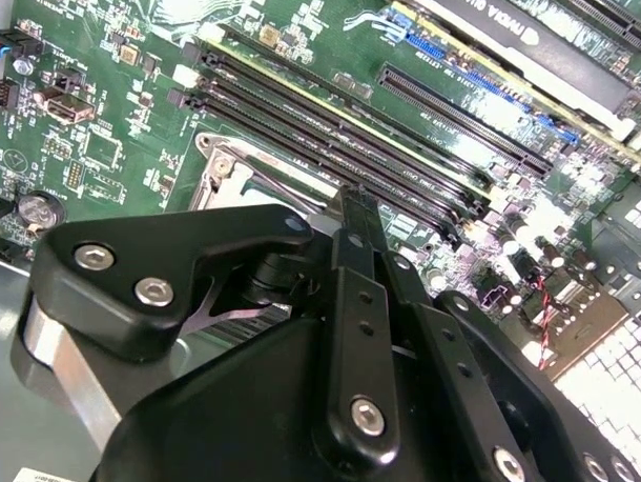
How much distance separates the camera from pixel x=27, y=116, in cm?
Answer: 20.1 cm.
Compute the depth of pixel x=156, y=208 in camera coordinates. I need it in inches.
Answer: 8.7 in.
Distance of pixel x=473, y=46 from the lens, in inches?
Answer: 4.5 in.
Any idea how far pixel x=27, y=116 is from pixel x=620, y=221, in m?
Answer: 0.291 m.
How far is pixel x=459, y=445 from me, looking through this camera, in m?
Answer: 0.070 m.
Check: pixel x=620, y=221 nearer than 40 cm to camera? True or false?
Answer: True.
